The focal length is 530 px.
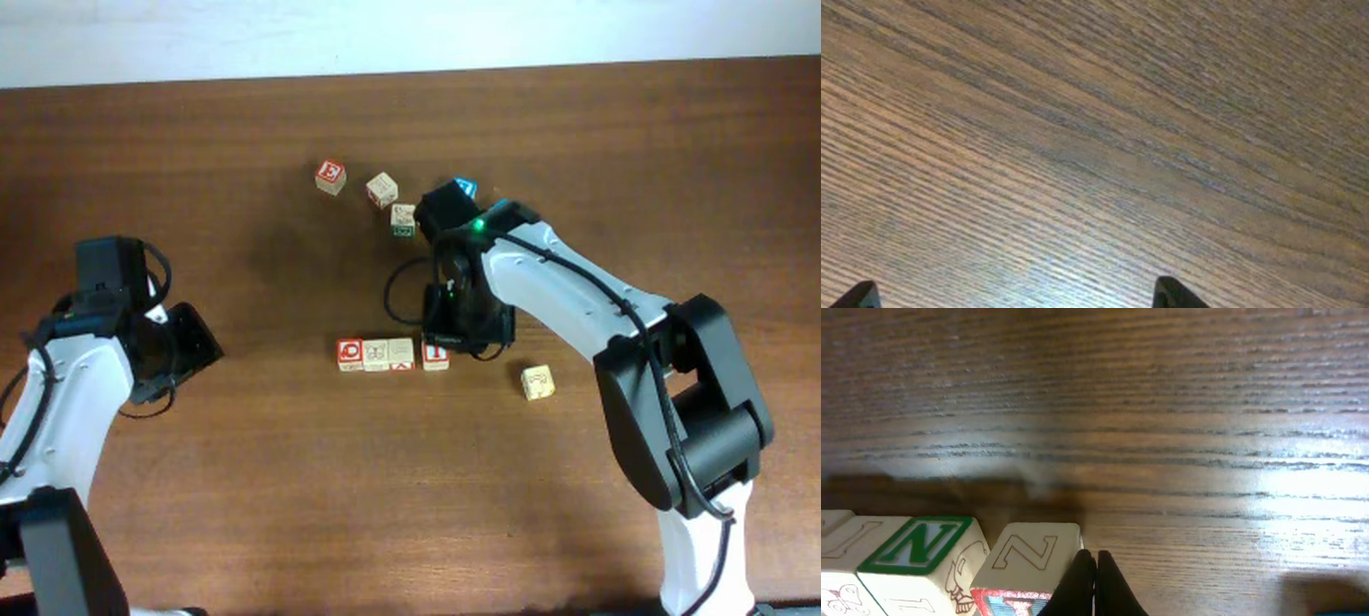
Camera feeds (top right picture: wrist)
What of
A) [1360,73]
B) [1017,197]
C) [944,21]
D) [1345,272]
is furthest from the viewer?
[1345,272]

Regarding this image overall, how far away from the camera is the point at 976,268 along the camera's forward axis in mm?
151

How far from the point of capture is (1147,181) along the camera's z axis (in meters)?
0.161

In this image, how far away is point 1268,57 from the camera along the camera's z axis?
6.41 inches

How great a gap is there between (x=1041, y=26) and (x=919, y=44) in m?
0.032

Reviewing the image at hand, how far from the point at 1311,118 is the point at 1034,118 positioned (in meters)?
0.089

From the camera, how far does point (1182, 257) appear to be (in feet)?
0.568

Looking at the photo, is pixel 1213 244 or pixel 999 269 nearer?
pixel 999 269

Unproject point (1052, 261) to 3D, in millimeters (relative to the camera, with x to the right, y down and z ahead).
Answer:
(-13, 32, 158)

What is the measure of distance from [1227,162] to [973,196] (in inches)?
3.10

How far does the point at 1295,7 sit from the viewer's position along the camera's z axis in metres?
0.161

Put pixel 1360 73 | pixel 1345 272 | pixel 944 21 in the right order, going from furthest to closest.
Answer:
pixel 1345 272 > pixel 1360 73 > pixel 944 21

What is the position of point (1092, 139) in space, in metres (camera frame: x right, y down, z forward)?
(-0.001, -0.004, 0.152)

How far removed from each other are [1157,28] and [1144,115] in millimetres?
25

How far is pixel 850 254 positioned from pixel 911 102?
0.149 feet

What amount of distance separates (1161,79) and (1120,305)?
0.236 ft

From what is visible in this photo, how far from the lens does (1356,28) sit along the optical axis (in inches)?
6.71

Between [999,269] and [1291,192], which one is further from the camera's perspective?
[1291,192]

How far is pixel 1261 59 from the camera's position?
0.162m

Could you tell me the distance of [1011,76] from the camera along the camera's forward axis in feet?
0.455

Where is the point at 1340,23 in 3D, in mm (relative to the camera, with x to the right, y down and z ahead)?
(74, -40, 168)

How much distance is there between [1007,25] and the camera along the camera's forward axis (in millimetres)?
134

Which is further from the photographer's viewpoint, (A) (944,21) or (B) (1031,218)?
(B) (1031,218)
